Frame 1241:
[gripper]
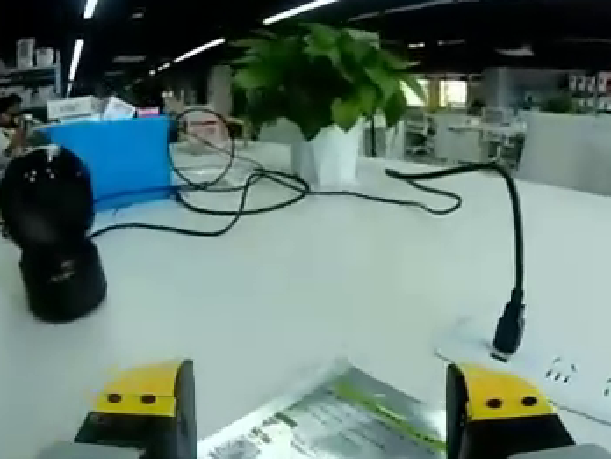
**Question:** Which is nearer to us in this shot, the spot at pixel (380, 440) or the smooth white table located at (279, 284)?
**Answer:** the spot at pixel (380, 440)

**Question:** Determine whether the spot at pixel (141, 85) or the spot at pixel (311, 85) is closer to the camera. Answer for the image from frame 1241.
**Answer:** the spot at pixel (311, 85)

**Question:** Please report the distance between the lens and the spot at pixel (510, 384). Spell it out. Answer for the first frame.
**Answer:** eight centimetres

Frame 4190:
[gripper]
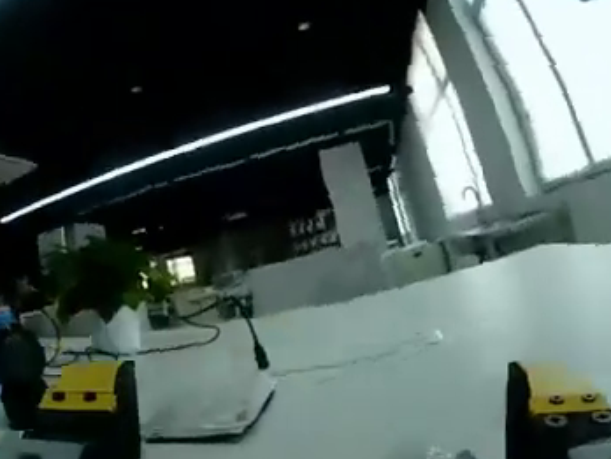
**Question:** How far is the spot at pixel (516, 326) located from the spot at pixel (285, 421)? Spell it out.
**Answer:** twenty-nine centimetres

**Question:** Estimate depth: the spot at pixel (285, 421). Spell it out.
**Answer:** thirty-three centimetres

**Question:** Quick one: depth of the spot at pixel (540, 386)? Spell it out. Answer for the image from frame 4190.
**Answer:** eight centimetres

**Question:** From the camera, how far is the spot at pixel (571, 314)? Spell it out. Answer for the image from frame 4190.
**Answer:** thirty-five centimetres

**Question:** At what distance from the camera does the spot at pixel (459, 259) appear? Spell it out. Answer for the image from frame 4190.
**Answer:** two hundred fifty-three centimetres

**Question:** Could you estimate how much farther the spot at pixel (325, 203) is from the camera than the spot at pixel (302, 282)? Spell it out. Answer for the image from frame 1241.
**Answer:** twenty-six centimetres

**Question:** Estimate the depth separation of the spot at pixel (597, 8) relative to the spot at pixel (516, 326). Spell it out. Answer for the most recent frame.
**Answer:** forty-eight centimetres

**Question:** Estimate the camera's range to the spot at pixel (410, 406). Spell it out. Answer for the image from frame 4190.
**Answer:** twenty-nine centimetres

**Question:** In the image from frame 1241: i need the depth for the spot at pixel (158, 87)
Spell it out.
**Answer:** five hundred fifty-two centimetres

